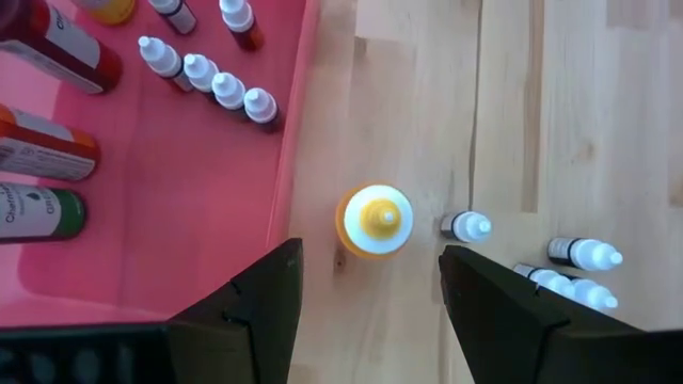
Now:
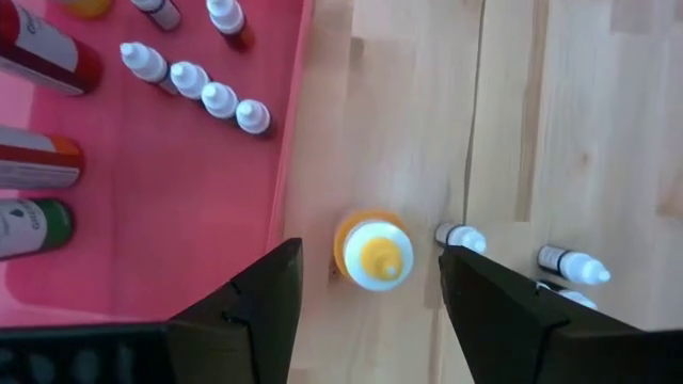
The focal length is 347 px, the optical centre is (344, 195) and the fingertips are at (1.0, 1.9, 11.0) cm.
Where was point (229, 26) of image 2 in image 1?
[240, 24]
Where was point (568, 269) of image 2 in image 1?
[578, 255]
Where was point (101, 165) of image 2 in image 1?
[116, 159]
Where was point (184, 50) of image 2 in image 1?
[197, 48]
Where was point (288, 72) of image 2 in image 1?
[292, 67]
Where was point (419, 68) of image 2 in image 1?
[420, 65]
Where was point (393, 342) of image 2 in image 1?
[400, 338]
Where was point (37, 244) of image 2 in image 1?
[51, 229]
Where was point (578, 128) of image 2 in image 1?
[581, 121]
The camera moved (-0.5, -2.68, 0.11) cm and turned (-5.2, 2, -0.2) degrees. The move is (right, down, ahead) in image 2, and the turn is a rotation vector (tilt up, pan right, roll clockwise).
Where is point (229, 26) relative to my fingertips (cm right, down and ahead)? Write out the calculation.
Match in image 1: (240, 24)
Lens distortion: small
Corrected for the turn = (240, 24) rotated by (5.2, -2, 0.2) degrees = (222, -20)
Parallax in y = -20 − 26 = -46 px
Pixels from centre = -20 − 195 = -215 px
Depth = (focal length × move down − pixels from centre × move ahead) / parallax = (347 × (-2.68) − (-215) × 0.11) / (-46) = (-929.96 − (-23.65)) / (-46) = -906.31 / (-46) = 19.7 cm
Right of the camera = (x − centre x) × depth / focal length = (229 − 344) × 19.7 / 347 = -6.5 cm
Down from the camera = (y − centre y) × depth / focal length = (26 − 195) × 19.7 / 347 = -9.6 cm
Offset = (right, down, depth) − fingertips = (-6.5, -9.6, 19.7) − (1.0, 1.9, 11.0) = (-7.5, -11.5, 8.7) cm
Between the fingers? no
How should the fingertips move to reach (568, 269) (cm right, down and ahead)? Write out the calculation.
Match in image 1: (578, 255)
Lens distortion: small
Corrected for the turn = (578, 255) rotated by (5.2, -2, 0.2) degrees = (558, 223)
Parallax in y = 223 − 269 = -46 px
Pixels from centre = 223 − 195 = 28 px
Depth = (focal length × move down − pixels from centre × move ahead) / parallax = (347 × (-2.68) − 28 × 0.11) / (-46) = (-929.96 − 3.08) / (-46) = -933.04 / (-46) = 20.3 cm
Right of the camera ≈ 13.3 cm
Down from the camera ≈ 4.4 cm
Offset = (right, down, depth) − fingertips = (13.3, 4.4, 20.3) − (1.0, 1.9, 11.0) = (12.3, 2.5, 9.3) cm
Between the fingers? no
